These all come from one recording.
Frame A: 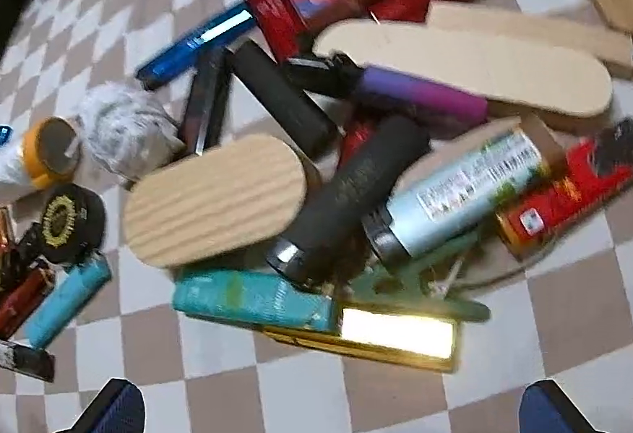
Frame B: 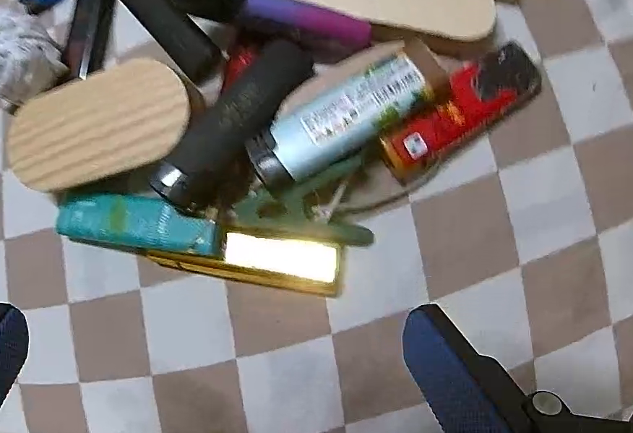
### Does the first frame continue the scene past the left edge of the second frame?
yes

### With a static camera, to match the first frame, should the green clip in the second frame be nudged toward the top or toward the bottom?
toward the bottom

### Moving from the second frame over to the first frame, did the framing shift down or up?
up

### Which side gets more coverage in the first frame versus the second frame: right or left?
left

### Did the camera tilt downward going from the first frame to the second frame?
yes

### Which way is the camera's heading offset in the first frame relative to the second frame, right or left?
left

